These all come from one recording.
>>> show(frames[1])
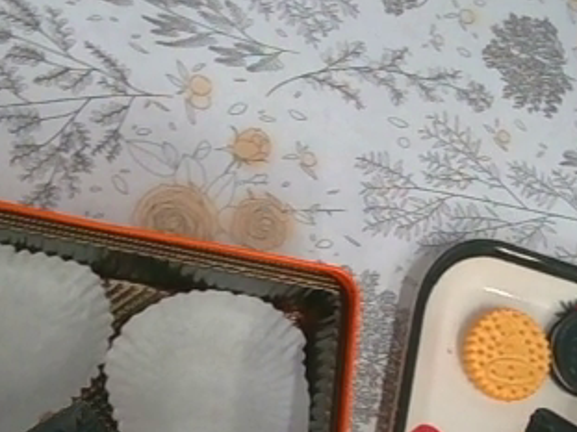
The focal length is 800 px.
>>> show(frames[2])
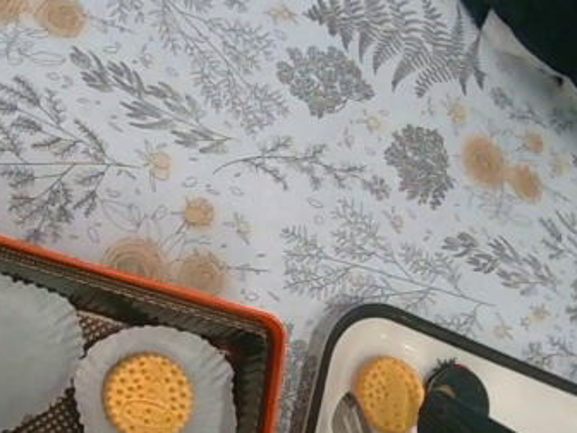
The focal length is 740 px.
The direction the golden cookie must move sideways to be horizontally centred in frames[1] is left.
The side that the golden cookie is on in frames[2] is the left.
